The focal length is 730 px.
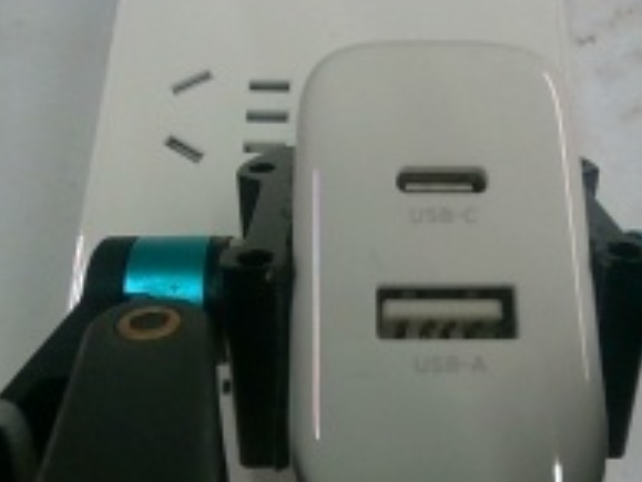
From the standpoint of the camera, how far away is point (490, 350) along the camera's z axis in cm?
7.7

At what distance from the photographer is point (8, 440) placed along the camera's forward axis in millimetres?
70

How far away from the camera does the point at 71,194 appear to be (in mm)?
158

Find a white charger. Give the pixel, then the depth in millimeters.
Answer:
(454,290), 81 millimeters

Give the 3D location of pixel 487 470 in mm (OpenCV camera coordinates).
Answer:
(17, 24, 74)

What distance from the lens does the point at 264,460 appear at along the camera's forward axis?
0.10 m

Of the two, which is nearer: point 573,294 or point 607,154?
point 573,294

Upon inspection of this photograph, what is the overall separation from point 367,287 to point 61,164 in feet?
0.34

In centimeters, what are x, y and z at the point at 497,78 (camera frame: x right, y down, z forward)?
(2.2, -2.0, 8.9)

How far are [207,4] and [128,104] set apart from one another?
2.5 centimetres

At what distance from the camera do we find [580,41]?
0.551ft

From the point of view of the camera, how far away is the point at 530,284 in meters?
0.08

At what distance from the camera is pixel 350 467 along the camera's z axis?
7.5 centimetres

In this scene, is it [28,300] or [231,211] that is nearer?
[231,211]

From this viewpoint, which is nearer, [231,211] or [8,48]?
[231,211]

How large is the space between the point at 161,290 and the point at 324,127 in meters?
0.03

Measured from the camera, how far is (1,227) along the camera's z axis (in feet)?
0.51

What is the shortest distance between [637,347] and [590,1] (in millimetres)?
116
